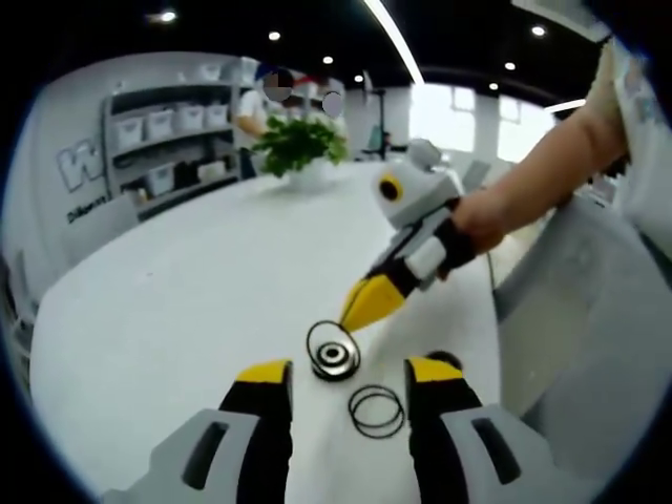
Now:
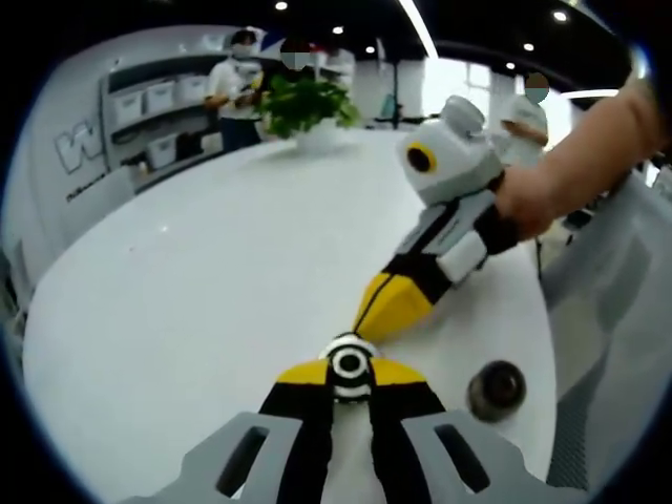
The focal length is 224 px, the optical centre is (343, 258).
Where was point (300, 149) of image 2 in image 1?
[294, 186]
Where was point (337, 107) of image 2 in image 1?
[326, 147]
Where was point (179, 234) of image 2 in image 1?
[195, 261]
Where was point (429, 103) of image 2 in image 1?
[416, 130]
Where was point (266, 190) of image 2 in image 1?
[266, 225]
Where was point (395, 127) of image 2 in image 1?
[382, 157]
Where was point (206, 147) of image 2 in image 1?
[203, 177]
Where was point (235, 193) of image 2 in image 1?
[240, 227]
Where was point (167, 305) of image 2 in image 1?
[194, 315]
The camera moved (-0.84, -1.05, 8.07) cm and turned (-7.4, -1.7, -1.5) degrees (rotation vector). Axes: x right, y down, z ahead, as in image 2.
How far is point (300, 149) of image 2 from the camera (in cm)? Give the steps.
Same point in image 1: (294, 186)
Lens distortion: too large to triangulate
Depth by eye: about 71.2 cm
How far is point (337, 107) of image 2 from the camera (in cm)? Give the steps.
Same point in image 1: (326, 147)
Lens distortion: too large to triangulate
Depth by eye: about 57.9 cm
